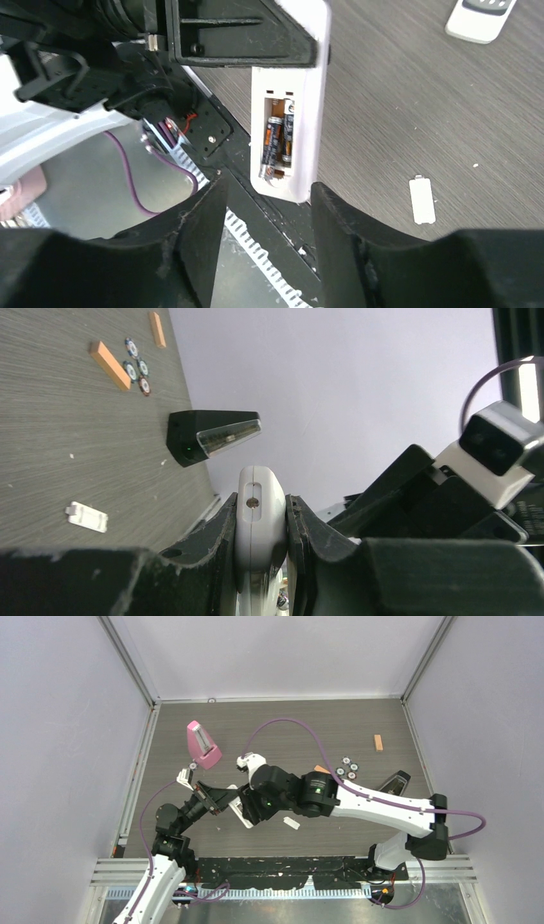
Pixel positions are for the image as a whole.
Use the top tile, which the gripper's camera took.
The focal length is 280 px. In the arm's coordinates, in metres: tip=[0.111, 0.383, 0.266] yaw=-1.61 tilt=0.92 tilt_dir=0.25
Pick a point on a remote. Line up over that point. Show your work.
Remote: at (310, 109)
Going straight down, the gripper lands at: (290, 179)
Error right in the image ≈ 0.017 m
Error up in the image ≈ 0.045 m
Image right, in the arm's axes = (cos(yaw), sin(yaw)) = (cos(-1.61), sin(-1.61)) = (-0.039, -0.999)
Image up, in the arm's axes = (-sin(yaw), cos(yaw)) = (0.999, -0.039)
Move = error right × image right + error up × image up = 0.017 × (-0.039, -0.999) + 0.045 × (0.999, -0.039) = (0.044, -0.019) m
New position = tip + move = (0.111, 0.383) + (0.044, -0.019) = (0.155, 0.364) m
Distance to move = √(0.044² + (-0.019)²) = 0.048 m
Lined up before the move (within 0.02 m)? 0.048 ≥ 0.02, so no
